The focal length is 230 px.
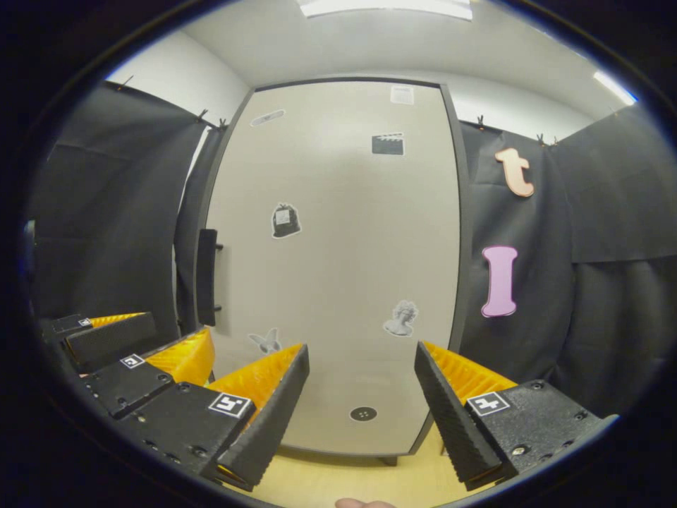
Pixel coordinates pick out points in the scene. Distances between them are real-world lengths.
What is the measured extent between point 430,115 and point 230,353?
1.785 ft

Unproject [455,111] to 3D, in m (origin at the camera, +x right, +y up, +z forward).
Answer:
(0.194, 0.282, 0.276)

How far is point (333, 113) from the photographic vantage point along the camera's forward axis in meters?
0.31

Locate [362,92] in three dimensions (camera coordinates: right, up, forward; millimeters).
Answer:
(35, 330, 306)

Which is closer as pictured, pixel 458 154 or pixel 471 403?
pixel 471 403

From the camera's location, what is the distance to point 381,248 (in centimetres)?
28.2

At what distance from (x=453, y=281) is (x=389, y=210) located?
5.35 inches

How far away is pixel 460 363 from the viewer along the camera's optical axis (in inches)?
3.92

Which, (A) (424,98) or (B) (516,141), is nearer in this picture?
(A) (424,98)

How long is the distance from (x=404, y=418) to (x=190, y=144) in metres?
1.45

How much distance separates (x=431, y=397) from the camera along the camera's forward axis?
92 mm

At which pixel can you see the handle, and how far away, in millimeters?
(206,276), 266 millimeters

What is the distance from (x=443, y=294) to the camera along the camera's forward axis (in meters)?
0.27

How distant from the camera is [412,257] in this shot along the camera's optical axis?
276 millimetres

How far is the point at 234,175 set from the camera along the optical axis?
31.3 centimetres

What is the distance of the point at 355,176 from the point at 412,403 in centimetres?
39.2

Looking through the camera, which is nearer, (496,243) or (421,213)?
(421,213)

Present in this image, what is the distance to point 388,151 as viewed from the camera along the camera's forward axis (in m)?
0.29
